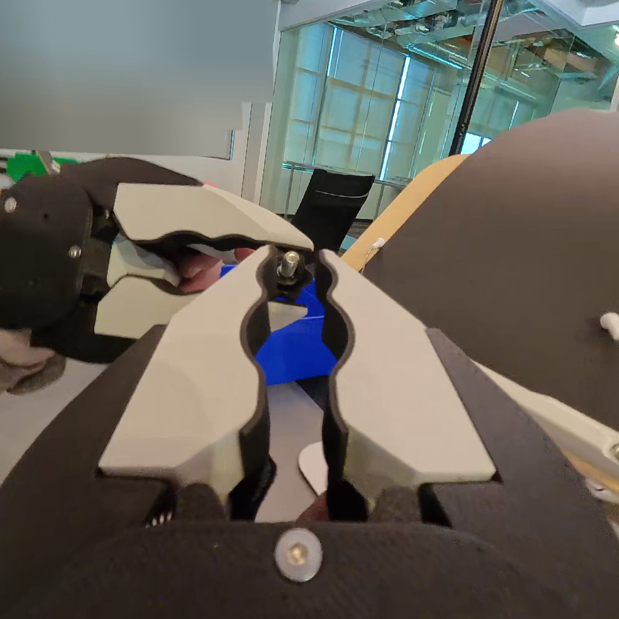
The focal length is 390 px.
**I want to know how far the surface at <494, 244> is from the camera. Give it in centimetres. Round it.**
33 centimetres.

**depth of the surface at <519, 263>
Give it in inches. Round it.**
12 inches.

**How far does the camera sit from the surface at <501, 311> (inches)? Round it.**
11 inches.

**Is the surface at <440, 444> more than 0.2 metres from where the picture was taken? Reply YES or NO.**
NO.

